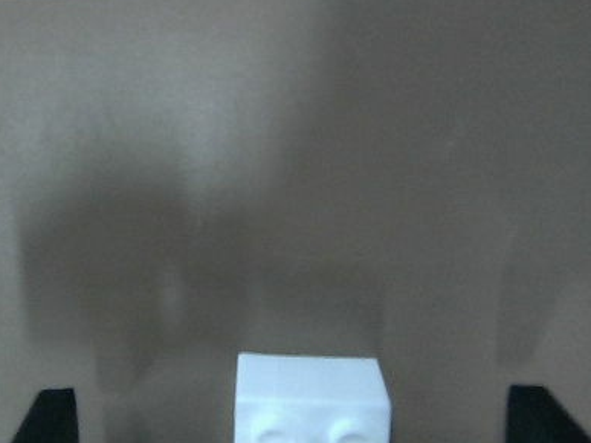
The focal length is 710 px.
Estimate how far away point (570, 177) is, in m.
0.15
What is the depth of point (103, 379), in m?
0.16
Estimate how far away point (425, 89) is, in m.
0.15
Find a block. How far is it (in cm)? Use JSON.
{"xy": [312, 428], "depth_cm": 14.0}
